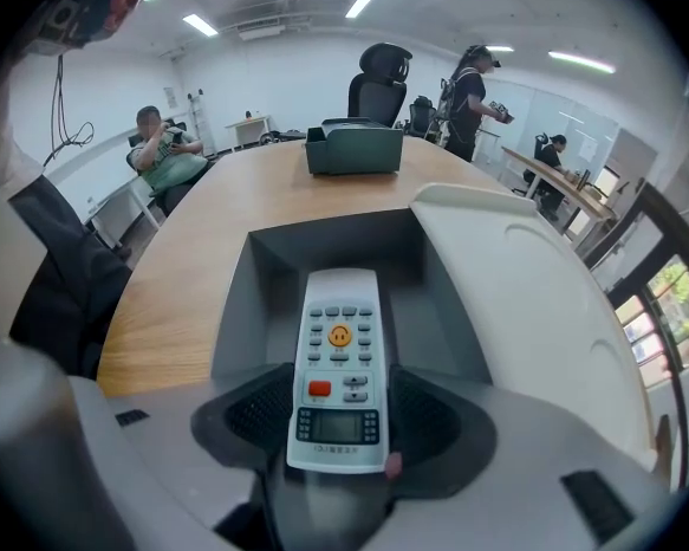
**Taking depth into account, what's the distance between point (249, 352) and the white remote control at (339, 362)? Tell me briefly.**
Roughly 5.6 cm in a straight line.

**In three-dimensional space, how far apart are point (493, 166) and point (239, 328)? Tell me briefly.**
529.5 cm or so.

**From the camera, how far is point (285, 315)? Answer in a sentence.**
The depth is 13.4 cm.

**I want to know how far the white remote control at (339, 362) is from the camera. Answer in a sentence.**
The white remote control at (339, 362) sits about 9.5 cm away.

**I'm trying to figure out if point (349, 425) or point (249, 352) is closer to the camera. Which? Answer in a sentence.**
Point (349, 425) sits closer.

